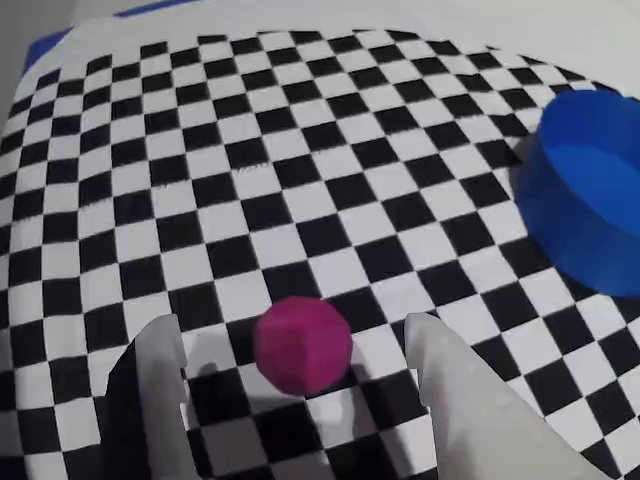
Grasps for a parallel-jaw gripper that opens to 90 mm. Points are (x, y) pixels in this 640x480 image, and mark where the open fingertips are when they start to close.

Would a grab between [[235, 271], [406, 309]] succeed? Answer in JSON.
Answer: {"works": false, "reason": "misses"}

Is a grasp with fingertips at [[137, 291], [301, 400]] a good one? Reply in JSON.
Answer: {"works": false, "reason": "finger_hits_object"}

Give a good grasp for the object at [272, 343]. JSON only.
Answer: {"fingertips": [[229, 365], [382, 356]]}

